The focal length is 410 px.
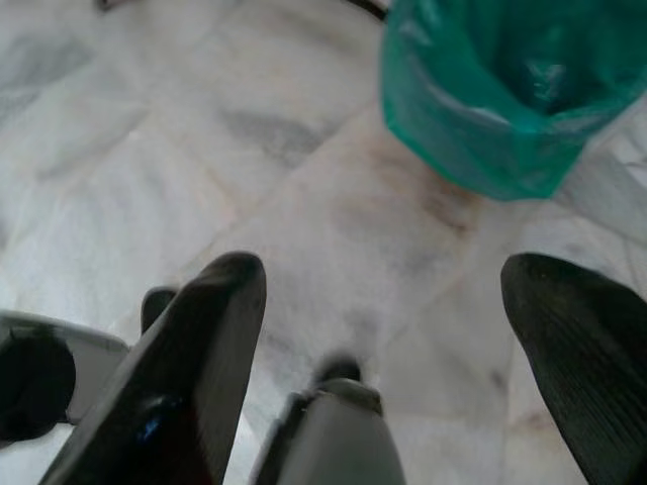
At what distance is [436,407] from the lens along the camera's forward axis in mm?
611

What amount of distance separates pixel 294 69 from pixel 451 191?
37.0cm

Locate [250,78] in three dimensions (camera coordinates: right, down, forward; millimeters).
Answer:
(-140, -306, 771)

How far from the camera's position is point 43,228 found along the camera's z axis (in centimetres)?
74.0

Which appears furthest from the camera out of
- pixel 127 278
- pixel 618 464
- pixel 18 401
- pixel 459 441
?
pixel 127 278

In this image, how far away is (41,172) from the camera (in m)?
0.773

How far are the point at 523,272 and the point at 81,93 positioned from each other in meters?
0.944

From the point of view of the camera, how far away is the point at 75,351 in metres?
0.365

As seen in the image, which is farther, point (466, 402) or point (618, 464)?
point (466, 402)

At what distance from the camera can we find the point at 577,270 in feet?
0.265

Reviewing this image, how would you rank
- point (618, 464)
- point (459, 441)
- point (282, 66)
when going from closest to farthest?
point (618, 464) < point (459, 441) < point (282, 66)

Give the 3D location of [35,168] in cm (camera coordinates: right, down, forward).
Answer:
(-55.0, -13.7, 77.6)

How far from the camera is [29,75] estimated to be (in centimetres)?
83.5

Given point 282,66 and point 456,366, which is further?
point 282,66

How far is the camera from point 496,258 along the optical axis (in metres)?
0.649

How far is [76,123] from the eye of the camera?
2.604 ft

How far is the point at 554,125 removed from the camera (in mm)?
409

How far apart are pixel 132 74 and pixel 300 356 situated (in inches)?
25.13

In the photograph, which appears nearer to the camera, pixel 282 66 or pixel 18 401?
pixel 18 401

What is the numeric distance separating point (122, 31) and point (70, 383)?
0.760 m

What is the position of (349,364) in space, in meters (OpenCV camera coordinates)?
(0.039, 0.191, 0.630)

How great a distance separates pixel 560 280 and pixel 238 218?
0.653 metres

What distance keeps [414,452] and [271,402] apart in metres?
0.227
